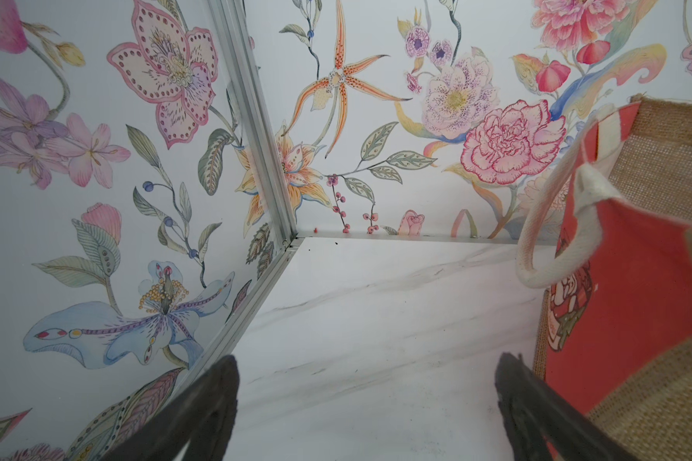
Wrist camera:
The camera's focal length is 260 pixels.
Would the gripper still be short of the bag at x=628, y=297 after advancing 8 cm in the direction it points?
No
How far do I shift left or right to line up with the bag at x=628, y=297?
141 mm right
